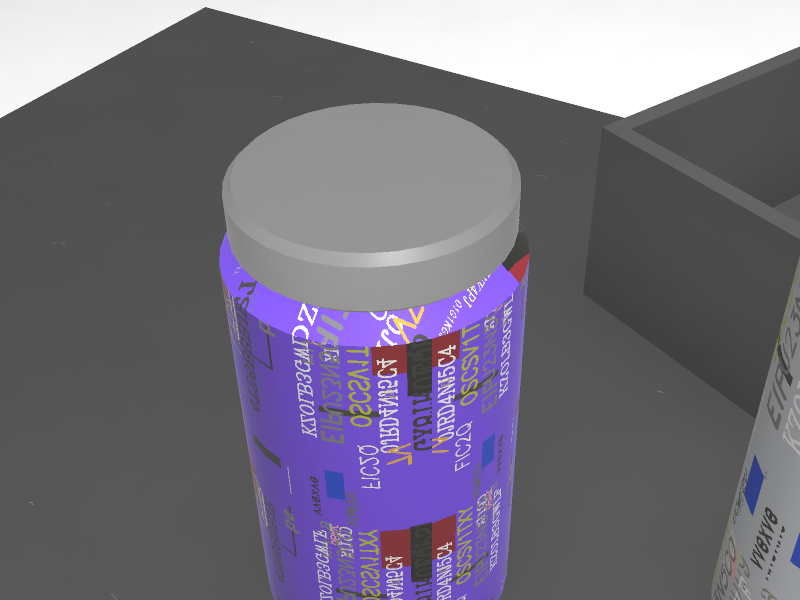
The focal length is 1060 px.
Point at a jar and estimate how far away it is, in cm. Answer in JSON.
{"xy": [378, 349], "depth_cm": 21.5}
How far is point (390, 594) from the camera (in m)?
0.266
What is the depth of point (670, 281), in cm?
37.3
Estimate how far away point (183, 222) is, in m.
0.464
